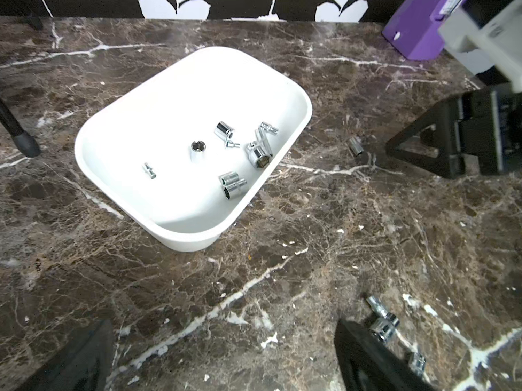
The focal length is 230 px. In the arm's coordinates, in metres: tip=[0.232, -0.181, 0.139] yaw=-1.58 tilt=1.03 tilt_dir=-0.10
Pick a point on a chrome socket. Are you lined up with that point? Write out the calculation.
Chrome socket: pixel (259, 158)
Going straight down, the gripper lands at: (205, 344)
Gap right in the picture ≈ 0.057 m
Gap up in the picture ≈ 0.187 m
Picture right, in the arm's axes = (cos(yaw), sin(yaw)) = (cos(-1.58), sin(-1.58)) = (-0.009, -1.000)
Picture up, in the arm's axes = (-sin(yaw), cos(yaw)) = (1.000, -0.009)
Move = gap right × picture right + gap up × picture up = 0.057 × (-0.009, -1.000) + 0.187 × (1.000, -0.009) = (0.186, -0.059) m
Goal = tip + move = (0.232, -0.181) + (0.186, -0.059) = (0.418, -0.240) m
Distance to move = √(0.186² + (-0.059)²) = 0.195 m
Lined up (within 0.02 m)? 0.195 ≥ 0.02, so no
